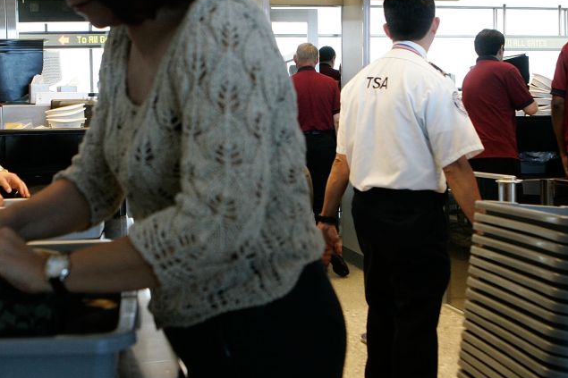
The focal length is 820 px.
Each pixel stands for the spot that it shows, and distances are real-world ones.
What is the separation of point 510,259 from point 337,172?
1.27 m

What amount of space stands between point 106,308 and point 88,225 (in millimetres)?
236

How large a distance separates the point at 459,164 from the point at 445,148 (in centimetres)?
6

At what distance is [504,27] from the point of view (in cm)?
1543

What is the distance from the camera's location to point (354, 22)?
266 inches

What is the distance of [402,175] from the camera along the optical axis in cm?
246

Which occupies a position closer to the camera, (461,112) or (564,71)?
(461,112)

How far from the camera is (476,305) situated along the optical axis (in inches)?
70.6

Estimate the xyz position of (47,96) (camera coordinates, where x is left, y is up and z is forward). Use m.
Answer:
(1.18, 0.46, 4.03)

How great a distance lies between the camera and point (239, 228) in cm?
79

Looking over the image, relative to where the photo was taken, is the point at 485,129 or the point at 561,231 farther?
the point at 485,129

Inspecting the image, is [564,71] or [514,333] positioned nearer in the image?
[514,333]

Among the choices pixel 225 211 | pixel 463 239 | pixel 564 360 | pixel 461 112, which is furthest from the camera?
pixel 463 239

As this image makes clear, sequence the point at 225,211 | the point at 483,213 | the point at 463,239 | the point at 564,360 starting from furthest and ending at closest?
the point at 463,239 > the point at 483,213 > the point at 564,360 > the point at 225,211

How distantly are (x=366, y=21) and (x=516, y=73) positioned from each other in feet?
6.85

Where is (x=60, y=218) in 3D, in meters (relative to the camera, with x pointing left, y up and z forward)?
(0.31, -0.04, 1.10)

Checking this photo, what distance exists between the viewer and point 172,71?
84cm

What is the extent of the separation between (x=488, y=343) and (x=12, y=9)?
5954 millimetres

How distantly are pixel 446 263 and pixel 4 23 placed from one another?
5.42 metres

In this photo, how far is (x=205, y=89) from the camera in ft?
2.60

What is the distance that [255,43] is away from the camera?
2.67 feet

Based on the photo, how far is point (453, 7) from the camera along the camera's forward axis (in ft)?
49.0

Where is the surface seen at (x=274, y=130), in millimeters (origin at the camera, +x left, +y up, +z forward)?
(10, 61, 858)
